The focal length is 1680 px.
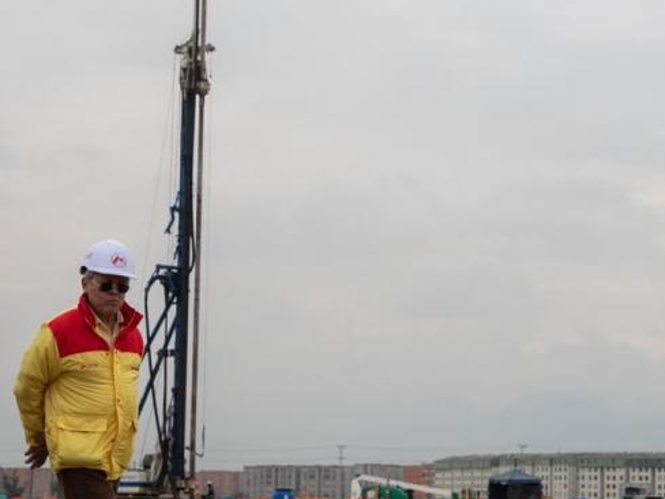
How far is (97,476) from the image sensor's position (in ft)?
28.3

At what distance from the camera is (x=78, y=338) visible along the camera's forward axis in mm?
8606

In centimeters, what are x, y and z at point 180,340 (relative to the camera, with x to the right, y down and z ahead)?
(-461, 276, 5188)

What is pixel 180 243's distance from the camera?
51522 millimetres

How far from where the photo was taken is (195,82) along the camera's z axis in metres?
52.5

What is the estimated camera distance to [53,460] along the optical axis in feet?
28.2

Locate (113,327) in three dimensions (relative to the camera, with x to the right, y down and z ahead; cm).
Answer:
(-112, 40, 877)

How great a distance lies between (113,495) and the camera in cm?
879

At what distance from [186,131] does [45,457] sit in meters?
43.5

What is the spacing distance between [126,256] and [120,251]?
0.15ft

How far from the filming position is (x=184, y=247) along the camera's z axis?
2026 inches

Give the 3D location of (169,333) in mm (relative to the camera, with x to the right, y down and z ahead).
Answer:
(-4989, 2575, 52345)

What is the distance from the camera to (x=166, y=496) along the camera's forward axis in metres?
49.4

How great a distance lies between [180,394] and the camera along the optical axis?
52164 mm
